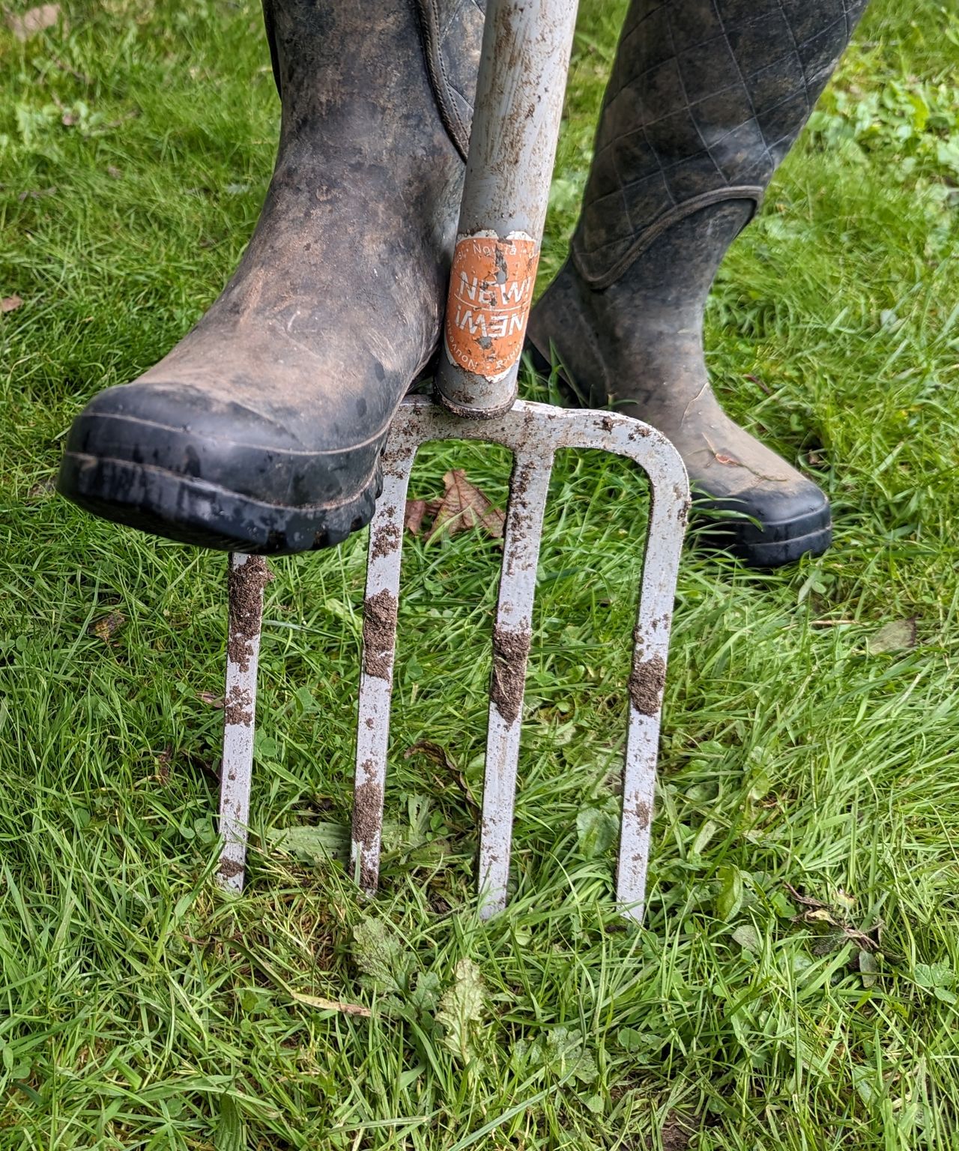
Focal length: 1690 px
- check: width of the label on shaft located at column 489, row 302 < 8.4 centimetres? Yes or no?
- Yes.
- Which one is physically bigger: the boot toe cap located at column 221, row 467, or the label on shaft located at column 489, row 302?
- The boot toe cap.
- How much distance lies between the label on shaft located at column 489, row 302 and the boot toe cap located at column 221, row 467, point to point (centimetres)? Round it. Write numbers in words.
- Fifteen centimetres.
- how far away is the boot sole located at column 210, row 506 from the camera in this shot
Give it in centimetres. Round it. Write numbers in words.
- Sixty-one centimetres.
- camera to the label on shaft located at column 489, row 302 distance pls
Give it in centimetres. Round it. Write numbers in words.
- Seventy centimetres.
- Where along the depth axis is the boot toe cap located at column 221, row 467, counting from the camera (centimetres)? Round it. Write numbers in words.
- Sixty-one centimetres.
